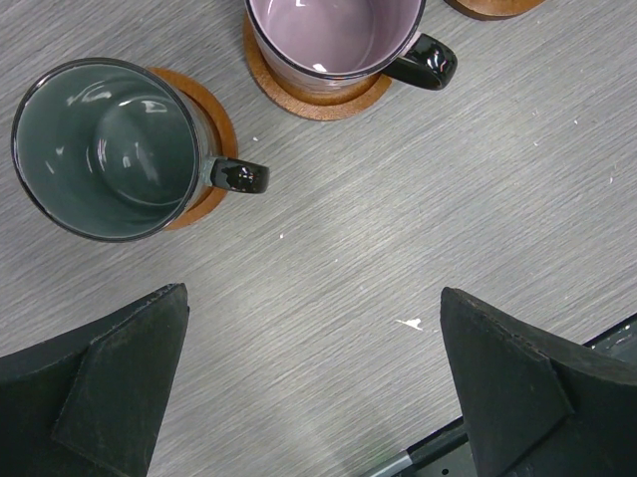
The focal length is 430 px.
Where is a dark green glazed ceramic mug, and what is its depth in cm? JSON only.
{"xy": [119, 163], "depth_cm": 28.8}
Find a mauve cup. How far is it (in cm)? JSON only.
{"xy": [333, 42], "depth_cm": 28.8}
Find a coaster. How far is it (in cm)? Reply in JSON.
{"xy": [342, 105], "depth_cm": 29.6}
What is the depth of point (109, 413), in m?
0.094
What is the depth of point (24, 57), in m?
0.284
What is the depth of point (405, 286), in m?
0.341
